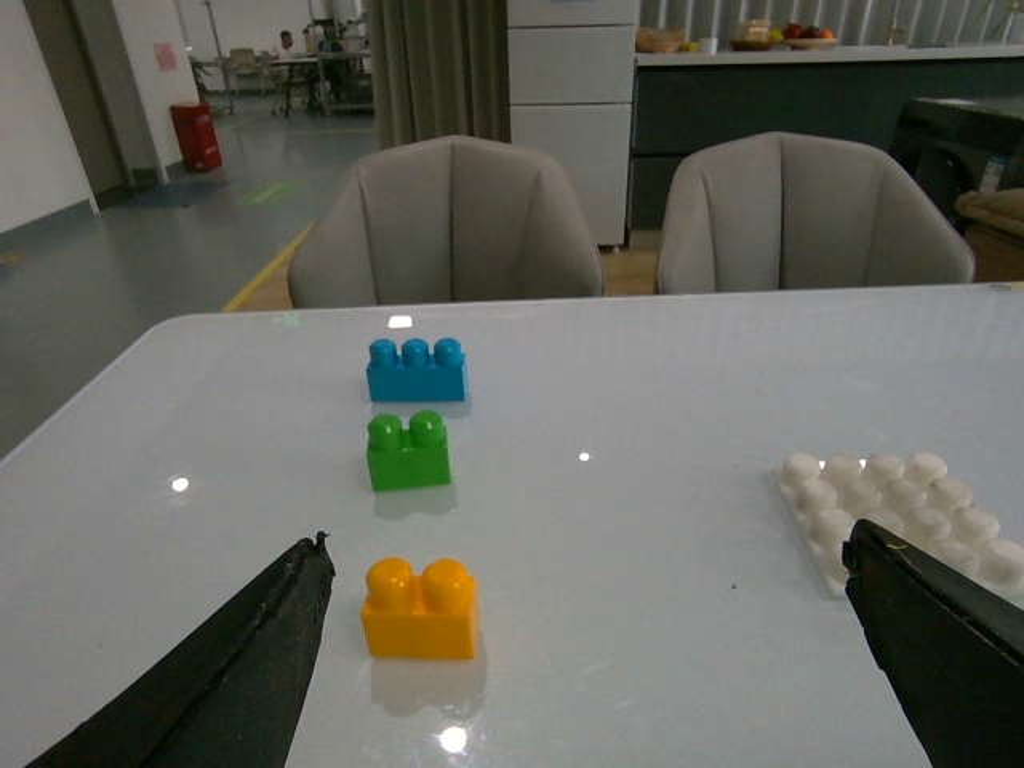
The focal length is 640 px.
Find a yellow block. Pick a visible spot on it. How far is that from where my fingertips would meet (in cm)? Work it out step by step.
Where the fingertips would meet: at (568, 528), depth: about 10.2 cm
Yellow block: at (420, 608), depth: about 36.7 cm
Forward = object depth - fingertip depth = 36.7 - 10.2 = 26.5 cm
Right of the fingertips: about -6.2 cm
Down from the fingertips: about 10.3 cm
Total distance = sqrt(forward^2 + right^2 + down^2) = sqrt(26.5^2 + (-6.2)^2 + 10.3^2) = 29.1 cm
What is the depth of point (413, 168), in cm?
96.6
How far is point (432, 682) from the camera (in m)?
0.37
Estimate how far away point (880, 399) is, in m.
0.64
